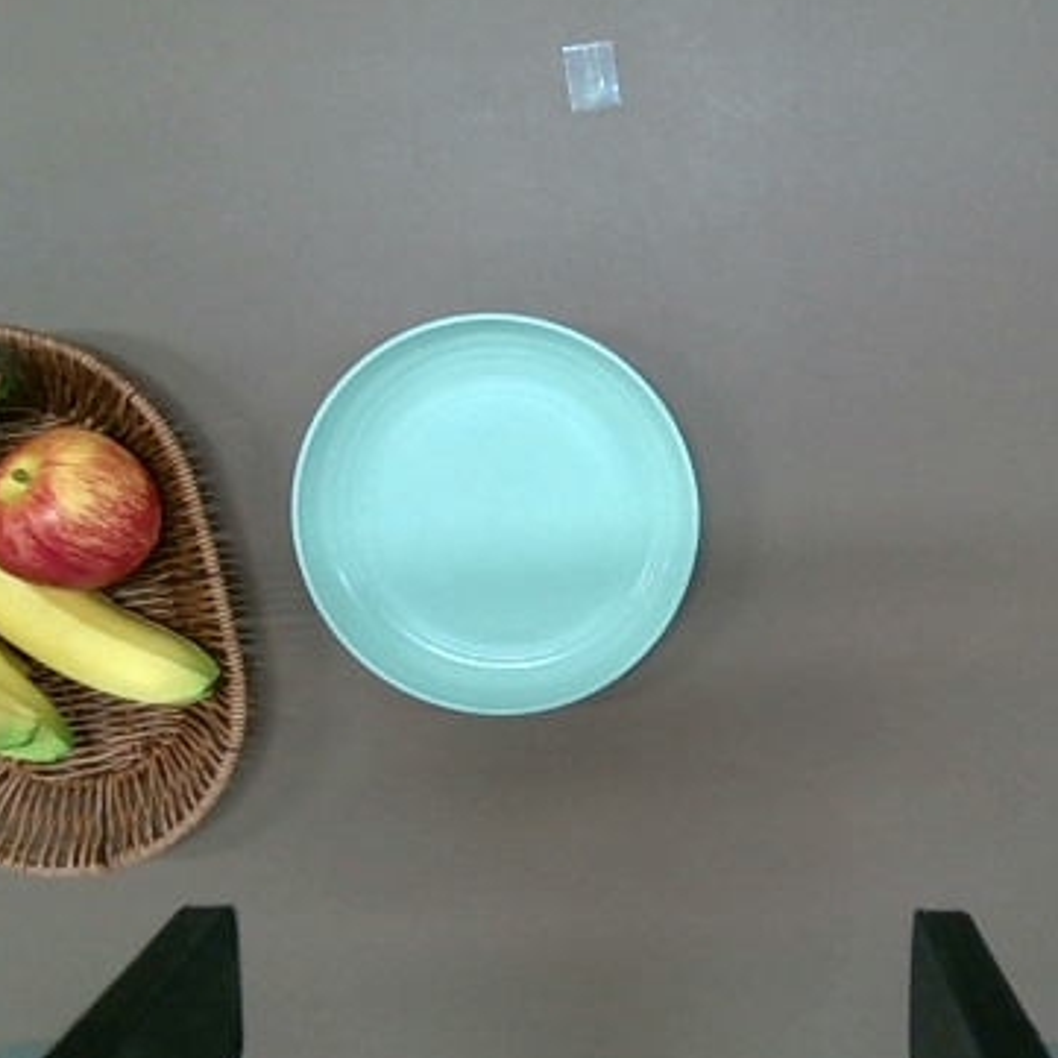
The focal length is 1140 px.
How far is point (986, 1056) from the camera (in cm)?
11.5
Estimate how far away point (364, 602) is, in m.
0.574
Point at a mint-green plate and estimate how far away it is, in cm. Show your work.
Location: (496, 499)
Opposite edges: (294, 514), (696, 514)
Size in pixels = 696 - 294 = 402 px
Real size ~ 19.6 cm
Distance from the camera = focal length * real size / size in pixels = 1140 * 19.6 / 402 = 55.6 cm
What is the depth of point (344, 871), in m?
0.611
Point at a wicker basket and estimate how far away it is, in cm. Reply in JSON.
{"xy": [145, 772], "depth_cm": 59.2}
